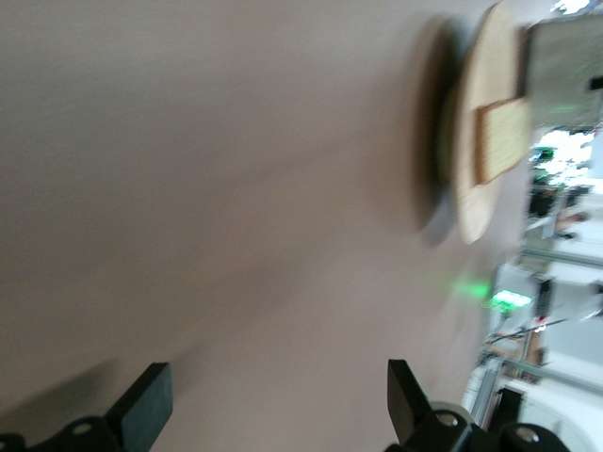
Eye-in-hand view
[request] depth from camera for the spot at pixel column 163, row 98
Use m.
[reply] I'd estimate 0.148 meters.
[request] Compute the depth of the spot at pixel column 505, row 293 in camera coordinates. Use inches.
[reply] 40.3 inches.
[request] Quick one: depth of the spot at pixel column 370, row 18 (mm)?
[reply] 273 millimeters.
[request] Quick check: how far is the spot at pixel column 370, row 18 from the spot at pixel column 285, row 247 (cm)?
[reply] I get 18.7 centimeters.
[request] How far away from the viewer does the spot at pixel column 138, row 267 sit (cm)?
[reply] The depth is 15.0 centimeters.
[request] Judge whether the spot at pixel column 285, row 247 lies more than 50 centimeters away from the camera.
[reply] no
